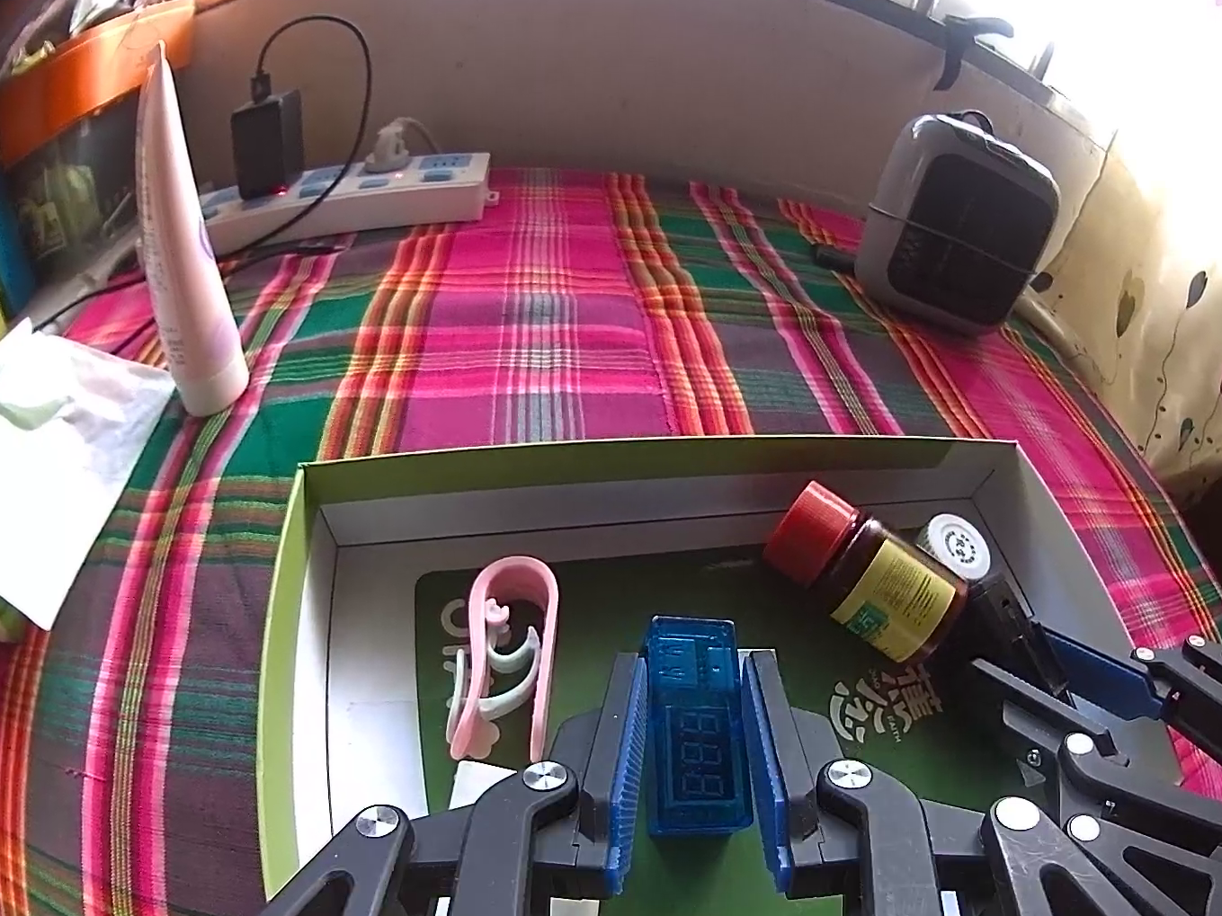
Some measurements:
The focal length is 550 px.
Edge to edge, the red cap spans 0.017 m.
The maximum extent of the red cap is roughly 0.026 m.
